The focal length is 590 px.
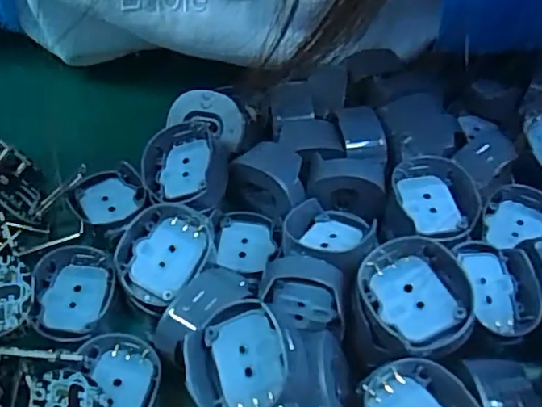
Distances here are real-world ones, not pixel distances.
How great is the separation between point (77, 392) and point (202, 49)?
0.127m

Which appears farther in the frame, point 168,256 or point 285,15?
point 285,15

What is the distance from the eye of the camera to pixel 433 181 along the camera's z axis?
188 mm

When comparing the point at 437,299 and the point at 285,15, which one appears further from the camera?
the point at 285,15

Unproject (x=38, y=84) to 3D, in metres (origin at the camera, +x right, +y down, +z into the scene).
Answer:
(-0.097, -0.050, 0.241)

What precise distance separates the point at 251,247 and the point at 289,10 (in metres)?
0.086

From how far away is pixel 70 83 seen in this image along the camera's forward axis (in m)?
0.244

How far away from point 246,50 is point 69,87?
82mm

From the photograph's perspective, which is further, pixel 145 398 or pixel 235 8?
pixel 235 8

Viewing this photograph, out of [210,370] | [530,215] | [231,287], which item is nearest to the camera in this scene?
[210,370]

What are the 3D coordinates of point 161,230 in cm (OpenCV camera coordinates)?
(-3.2, 0.8, 17.0)

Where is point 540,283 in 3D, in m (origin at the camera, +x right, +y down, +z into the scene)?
(0.073, 0.021, 0.163)

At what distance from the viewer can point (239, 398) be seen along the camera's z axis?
0.134 meters

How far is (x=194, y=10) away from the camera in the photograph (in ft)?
0.678

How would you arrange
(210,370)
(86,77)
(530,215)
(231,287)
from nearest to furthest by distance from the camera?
(210,370) < (231,287) < (530,215) < (86,77)

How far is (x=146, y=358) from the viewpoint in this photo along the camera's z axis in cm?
16.0

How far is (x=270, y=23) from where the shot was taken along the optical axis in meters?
0.211

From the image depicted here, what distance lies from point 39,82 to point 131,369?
140 mm

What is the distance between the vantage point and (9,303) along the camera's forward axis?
14.9cm

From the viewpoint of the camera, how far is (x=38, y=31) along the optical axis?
221 mm

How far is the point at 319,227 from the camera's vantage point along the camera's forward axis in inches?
7.14

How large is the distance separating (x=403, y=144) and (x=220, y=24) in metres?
0.078

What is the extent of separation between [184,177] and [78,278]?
0.045 m
